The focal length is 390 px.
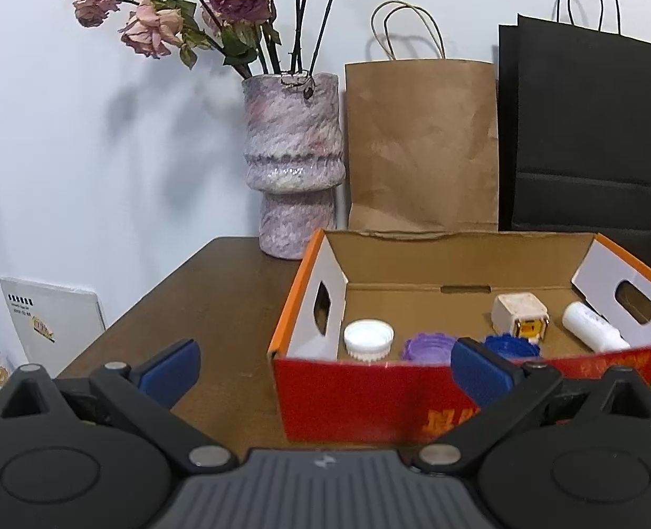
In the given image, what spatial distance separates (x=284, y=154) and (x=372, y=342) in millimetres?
256

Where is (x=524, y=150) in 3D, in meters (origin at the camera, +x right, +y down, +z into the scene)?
(0.243, -0.137, 0.421)

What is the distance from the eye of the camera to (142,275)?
2.412 ft

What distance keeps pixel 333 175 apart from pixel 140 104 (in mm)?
391

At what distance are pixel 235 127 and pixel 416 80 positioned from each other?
0.292 metres

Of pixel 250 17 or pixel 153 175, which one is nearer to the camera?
pixel 250 17

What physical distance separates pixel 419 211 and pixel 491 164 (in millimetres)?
118

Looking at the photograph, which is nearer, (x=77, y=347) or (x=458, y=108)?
(x=458, y=108)

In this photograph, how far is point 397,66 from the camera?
18.46 inches

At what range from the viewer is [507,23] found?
0.450m

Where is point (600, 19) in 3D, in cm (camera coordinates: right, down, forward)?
(43.1, -37.5, 41.1)

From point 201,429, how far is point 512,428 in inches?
9.14

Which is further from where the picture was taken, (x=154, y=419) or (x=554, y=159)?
(x=554, y=159)

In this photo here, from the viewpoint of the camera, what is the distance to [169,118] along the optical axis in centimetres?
60.1

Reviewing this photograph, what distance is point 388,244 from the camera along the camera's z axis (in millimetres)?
418

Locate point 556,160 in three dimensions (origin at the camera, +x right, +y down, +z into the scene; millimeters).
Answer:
(287, -126, 417)

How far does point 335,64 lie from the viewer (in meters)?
0.524

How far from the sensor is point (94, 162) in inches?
25.93

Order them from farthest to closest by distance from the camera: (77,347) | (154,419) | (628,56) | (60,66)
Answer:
(77,347) > (60,66) > (628,56) > (154,419)

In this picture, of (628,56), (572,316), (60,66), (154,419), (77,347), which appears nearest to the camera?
(154,419)

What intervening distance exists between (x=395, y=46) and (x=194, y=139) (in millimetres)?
354

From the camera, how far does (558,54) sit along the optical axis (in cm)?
37.2

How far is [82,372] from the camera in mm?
296
